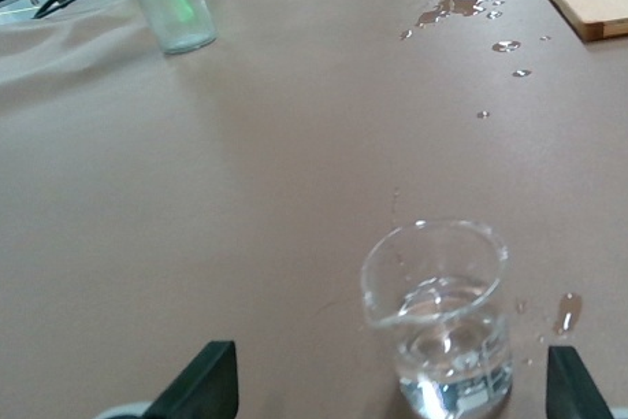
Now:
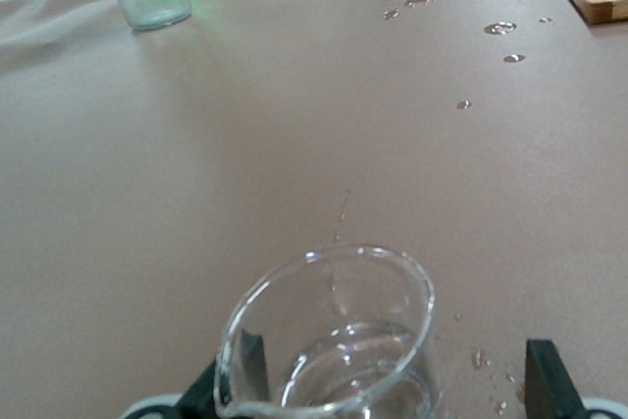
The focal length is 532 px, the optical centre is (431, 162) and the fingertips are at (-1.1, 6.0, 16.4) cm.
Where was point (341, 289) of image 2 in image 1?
[434, 251]
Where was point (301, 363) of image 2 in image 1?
[407, 301]
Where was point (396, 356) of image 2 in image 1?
[475, 295]
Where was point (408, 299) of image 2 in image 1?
[483, 256]
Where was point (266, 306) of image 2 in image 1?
[384, 261]
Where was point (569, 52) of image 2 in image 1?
[569, 67]
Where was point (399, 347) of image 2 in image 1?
[474, 292]
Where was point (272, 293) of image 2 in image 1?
[388, 252]
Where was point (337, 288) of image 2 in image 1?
[431, 250]
